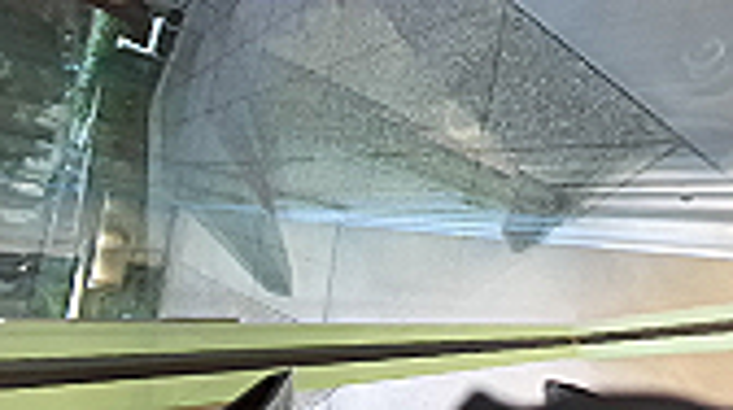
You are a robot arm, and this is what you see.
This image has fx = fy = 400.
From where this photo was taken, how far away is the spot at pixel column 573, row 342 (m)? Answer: 0.973 metres
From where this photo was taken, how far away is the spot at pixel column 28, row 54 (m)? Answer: 0.319 metres
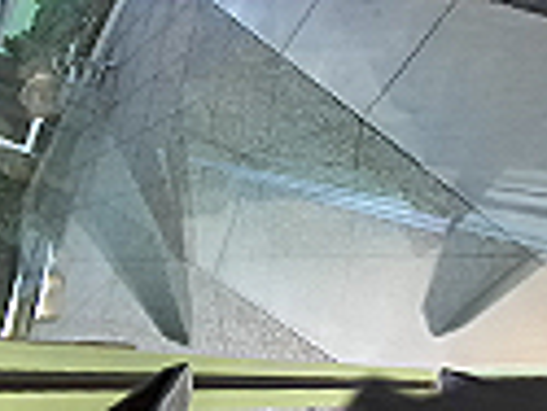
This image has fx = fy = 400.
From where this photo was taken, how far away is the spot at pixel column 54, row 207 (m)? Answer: 0.430 metres
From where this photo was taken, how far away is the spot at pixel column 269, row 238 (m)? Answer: 1.332 metres
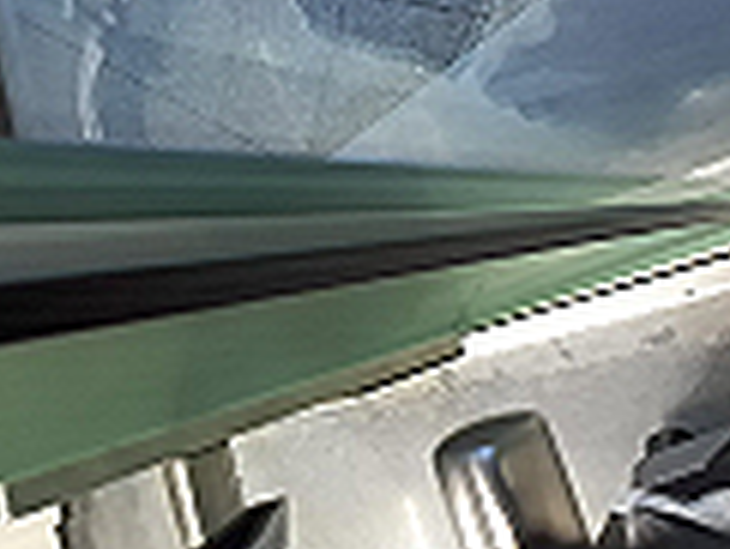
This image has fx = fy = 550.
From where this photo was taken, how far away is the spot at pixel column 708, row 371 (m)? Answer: 0.960 metres
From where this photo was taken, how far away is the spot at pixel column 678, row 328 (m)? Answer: 0.991 metres
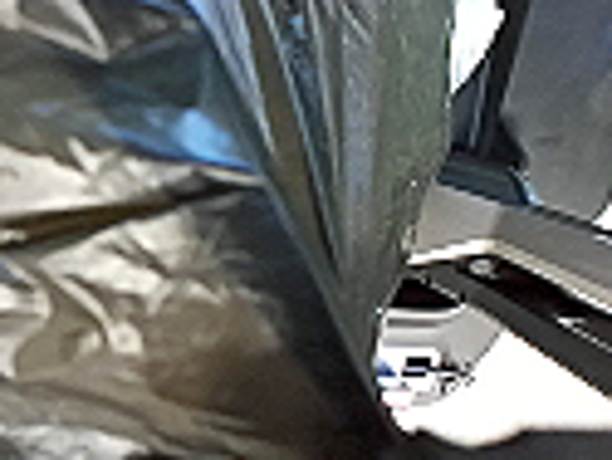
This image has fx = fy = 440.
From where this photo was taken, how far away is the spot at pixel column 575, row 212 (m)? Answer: 0.590 metres
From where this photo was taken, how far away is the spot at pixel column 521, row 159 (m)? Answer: 0.511 metres
